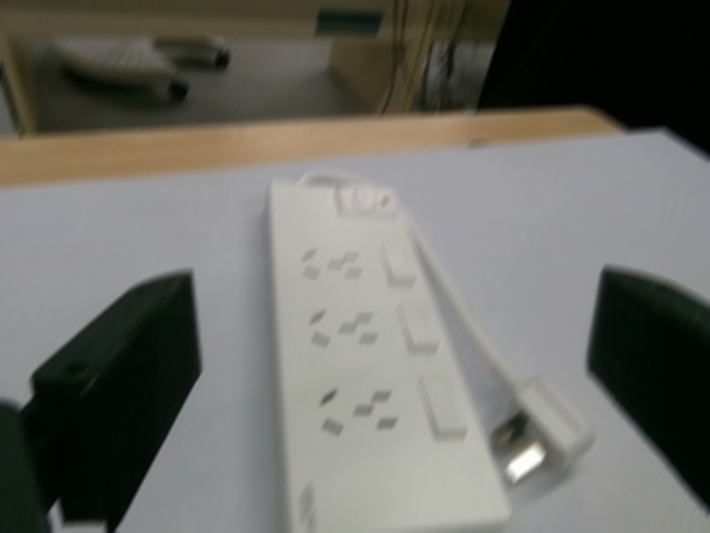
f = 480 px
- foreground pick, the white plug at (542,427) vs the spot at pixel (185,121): The white plug at (542,427)
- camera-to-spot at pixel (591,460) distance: 238 mm
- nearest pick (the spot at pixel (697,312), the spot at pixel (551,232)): The spot at pixel (697,312)
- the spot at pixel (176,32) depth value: 1242 mm
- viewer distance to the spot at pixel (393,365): 223 mm
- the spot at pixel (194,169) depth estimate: 378 mm
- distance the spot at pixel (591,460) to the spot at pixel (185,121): 1633 mm
